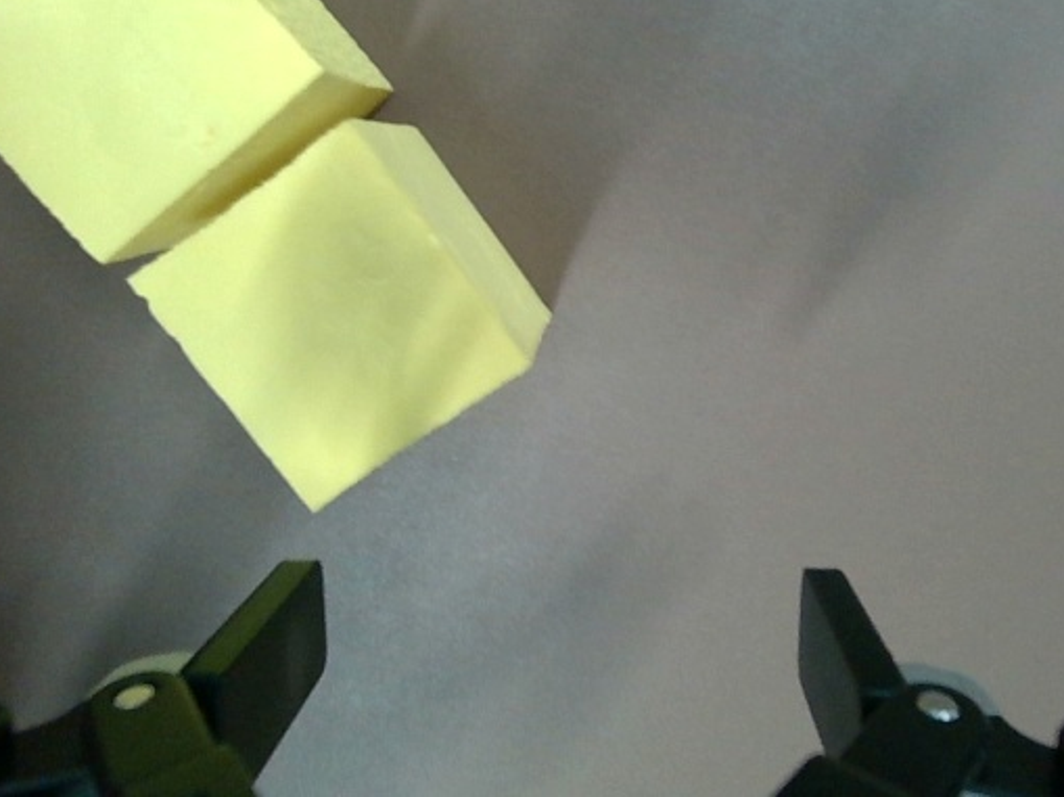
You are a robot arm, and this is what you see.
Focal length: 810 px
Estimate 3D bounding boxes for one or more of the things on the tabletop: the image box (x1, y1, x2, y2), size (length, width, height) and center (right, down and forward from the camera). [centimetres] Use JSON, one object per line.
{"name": "yellow foam cube", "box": [130, 121, 550, 510], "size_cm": [6.2, 6.1, 6.0], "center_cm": [-3.8, -2.6, 20.2]}

